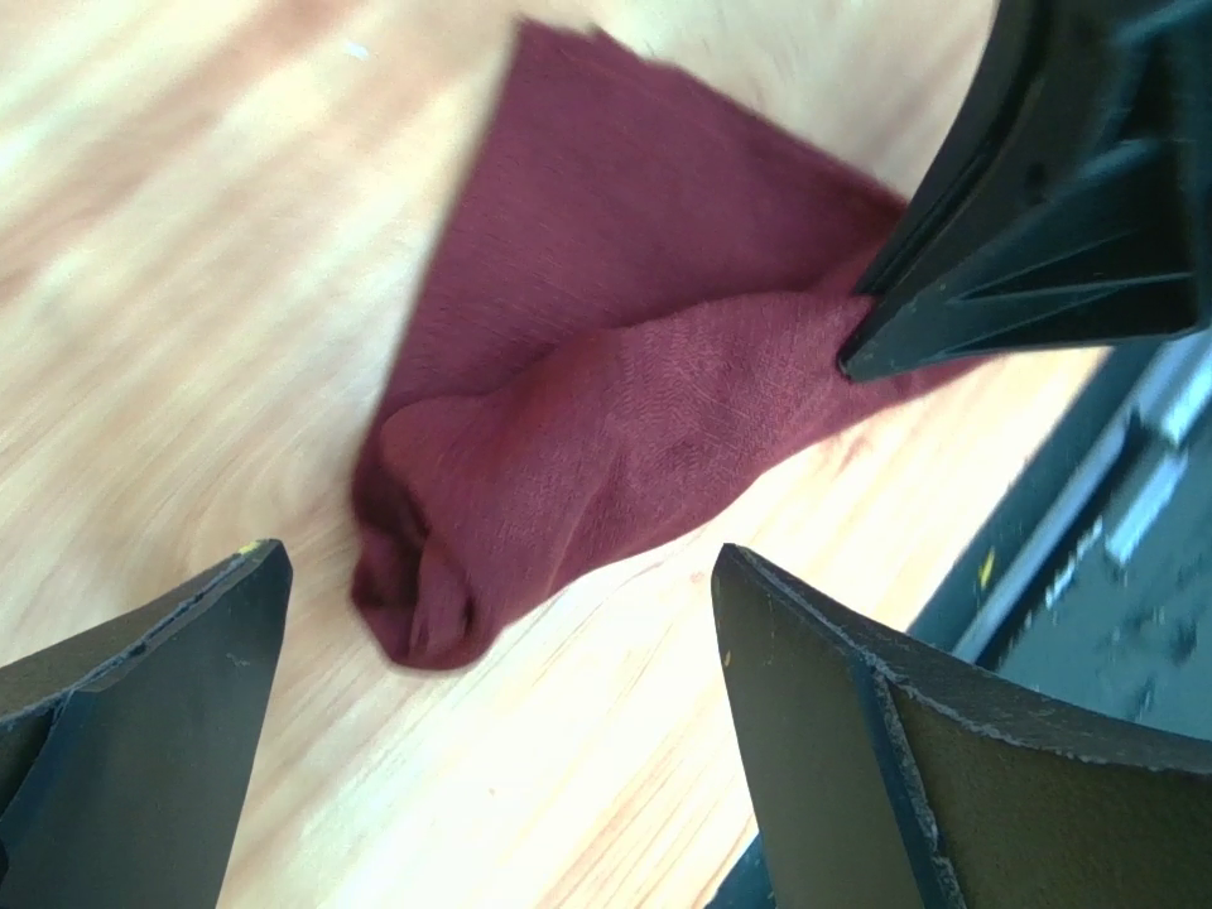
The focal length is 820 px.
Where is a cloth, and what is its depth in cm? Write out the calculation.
Position in the image: (725, 307)
Edges: (479, 151), (700, 523)
Apparent span = √((700 - 479)² + (523 - 151)²) = 433 px
Real span ≈ 12.1 cm
Distance from the camera = focal length × real span / apparent span = 820 × 12.1 / 433 = 22.9 cm
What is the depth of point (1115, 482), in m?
0.312
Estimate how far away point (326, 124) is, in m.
0.217
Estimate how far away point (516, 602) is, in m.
0.197
